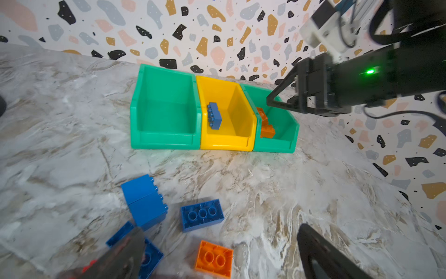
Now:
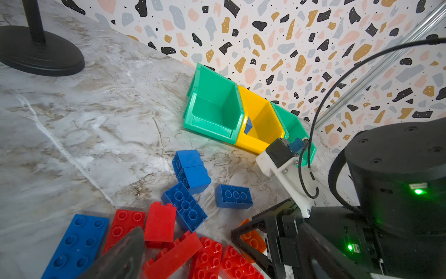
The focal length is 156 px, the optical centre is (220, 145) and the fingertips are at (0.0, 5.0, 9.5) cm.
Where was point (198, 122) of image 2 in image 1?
[149, 137]
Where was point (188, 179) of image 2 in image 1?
[135, 217]
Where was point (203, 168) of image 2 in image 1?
[156, 196]
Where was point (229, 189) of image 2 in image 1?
[193, 209]
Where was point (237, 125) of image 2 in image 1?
[197, 127]
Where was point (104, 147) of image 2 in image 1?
[34, 204]
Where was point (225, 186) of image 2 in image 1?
[188, 208]
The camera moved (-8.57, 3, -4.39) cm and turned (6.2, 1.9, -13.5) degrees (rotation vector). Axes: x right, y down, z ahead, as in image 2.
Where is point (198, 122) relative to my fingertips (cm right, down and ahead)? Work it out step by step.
Same point in image 1: (149, 137)
Lens distortion: small
With the camera's turn undone = (149, 137) rotated by (-6.2, -1.9, 13.5) degrees = (145, 137)
Parallax in x = 145 - 198 = -53 px
Pixels from centre = 145 - 220 = -75 px
Depth = (focal length * move right - pixels from centre * move ahead) / parallax = (156 * (-8.57) - (-75) * (-4.39)) / (-53) = (-1336.92 - 329.25) / (-53) = -1666.17 / (-53) = 31.4 cm
Right of the camera ~ -4.3 cm
Down from the camera ~ -4.3 cm
Offset = (right, down, depth) - fingertips = (-4.3, -4.3, 31.4) - (0.0, 5.0, 9.5) = (-4.3, -9.3, 21.9) cm
Between the fingers? no
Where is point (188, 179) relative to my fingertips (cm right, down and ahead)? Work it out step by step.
Same point in image 1: (135, 217)
Lens distortion: small
With the camera's turn undone = (135, 217) rotated by (-6.2, -1.9, 13.5) degrees = (106, 216)
Parallax in x = 106 - 188 = -82 px
Pixels from centre = 106 - 220 = -114 px
Depth = (focal length * move right - pixels from centre * move ahead) / parallax = (156 * (-8.57) - (-114) * (-4.39)) / (-82) = (-1336.92 - 500.46) / (-82) = -1837.38 / (-82) = 22.4 cm
Right of the camera ~ -4.5 cm
Down from the camera ~ 4.6 cm
Offset = (right, down, depth) - fingertips = (-4.5, 4.6, 22.4) - (0.0, 5.0, 9.5) = (-4.5, -0.4, 12.9) cm
Between the fingers? no
